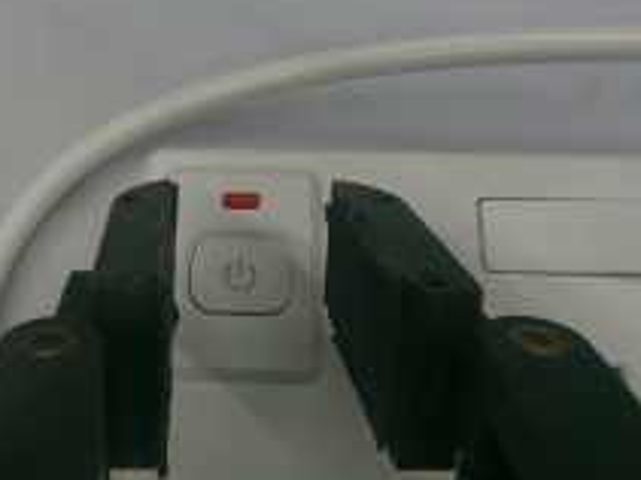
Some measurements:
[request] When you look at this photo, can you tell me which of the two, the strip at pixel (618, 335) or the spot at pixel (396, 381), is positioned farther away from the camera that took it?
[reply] strip at pixel (618, 335)
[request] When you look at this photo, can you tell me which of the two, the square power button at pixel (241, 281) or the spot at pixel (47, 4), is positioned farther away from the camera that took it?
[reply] spot at pixel (47, 4)
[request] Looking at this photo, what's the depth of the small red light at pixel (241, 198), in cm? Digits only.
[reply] 12.1
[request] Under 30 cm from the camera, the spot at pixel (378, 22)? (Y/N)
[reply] Y
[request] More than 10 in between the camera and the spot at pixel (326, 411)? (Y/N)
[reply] N
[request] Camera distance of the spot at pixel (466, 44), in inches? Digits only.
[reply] 5.3
